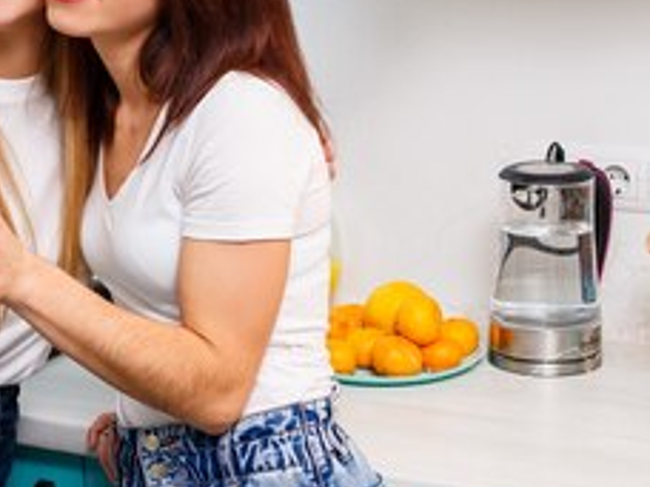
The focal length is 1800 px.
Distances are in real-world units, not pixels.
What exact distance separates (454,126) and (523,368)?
0.37m

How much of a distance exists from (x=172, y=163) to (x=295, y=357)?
0.74 feet

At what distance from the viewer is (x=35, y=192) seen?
74.4 inches

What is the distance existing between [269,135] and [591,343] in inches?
29.8

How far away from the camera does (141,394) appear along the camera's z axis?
160 centimetres

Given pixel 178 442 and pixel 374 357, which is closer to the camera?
pixel 178 442

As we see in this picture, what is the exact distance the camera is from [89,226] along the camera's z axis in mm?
1770

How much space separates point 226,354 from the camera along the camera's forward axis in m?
1.60

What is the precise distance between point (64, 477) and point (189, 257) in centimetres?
57

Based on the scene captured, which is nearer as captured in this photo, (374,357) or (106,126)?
(106,126)

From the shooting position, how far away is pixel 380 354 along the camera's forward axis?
7.16 ft

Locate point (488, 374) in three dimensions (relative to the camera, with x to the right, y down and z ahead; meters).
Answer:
(0.20, 0.16, 2.24)

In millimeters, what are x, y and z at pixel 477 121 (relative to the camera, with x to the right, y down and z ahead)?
(201, -162, 2394)

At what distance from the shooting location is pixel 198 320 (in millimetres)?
1593

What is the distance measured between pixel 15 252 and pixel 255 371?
0.25 meters

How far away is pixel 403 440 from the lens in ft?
6.54

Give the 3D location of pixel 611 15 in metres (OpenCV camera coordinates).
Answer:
(0.36, -0.29, 2.29)

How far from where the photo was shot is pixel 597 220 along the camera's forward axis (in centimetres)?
230

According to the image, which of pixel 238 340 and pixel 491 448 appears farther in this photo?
pixel 491 448

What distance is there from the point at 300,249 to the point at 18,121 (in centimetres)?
37

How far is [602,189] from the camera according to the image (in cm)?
229
